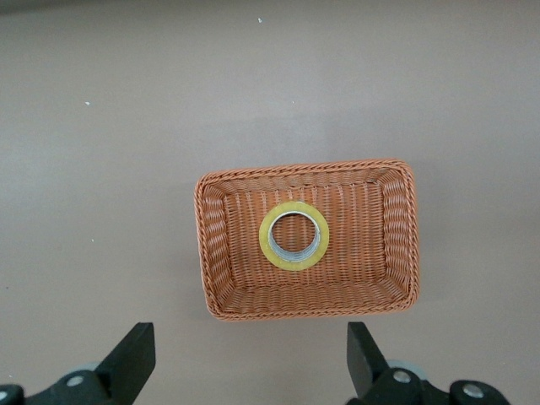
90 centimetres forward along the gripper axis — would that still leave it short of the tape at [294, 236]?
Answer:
Nope
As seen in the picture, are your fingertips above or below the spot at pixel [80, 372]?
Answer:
Above
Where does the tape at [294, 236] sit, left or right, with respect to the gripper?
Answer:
Right
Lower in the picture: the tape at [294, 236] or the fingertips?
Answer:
The fingertips
